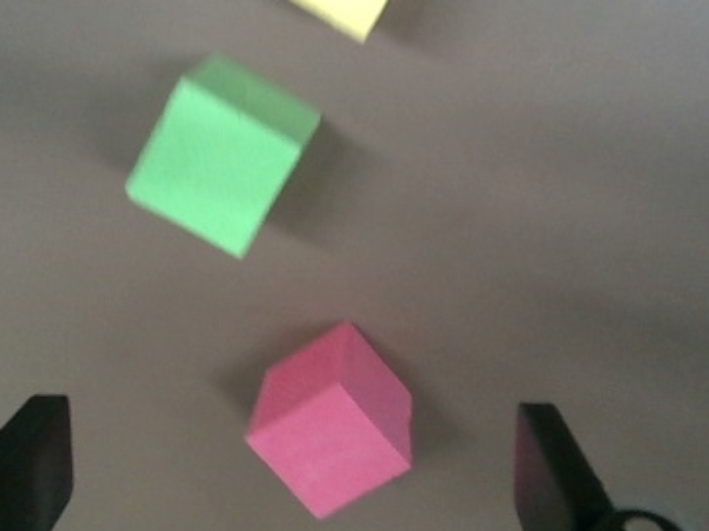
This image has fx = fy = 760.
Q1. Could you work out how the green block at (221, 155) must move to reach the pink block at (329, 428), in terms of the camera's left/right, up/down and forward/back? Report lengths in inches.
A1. Right by 1.8 in; down by 5.2 in; forward by 1.5 in.

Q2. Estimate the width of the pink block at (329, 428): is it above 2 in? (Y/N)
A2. Y.

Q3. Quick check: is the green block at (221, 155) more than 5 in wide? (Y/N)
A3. N.

